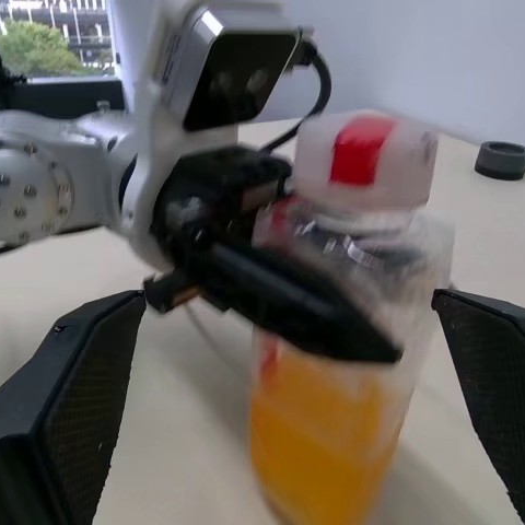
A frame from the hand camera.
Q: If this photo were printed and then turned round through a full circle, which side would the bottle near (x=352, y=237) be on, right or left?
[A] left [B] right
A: B
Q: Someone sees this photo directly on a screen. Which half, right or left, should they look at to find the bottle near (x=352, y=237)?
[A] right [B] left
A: A
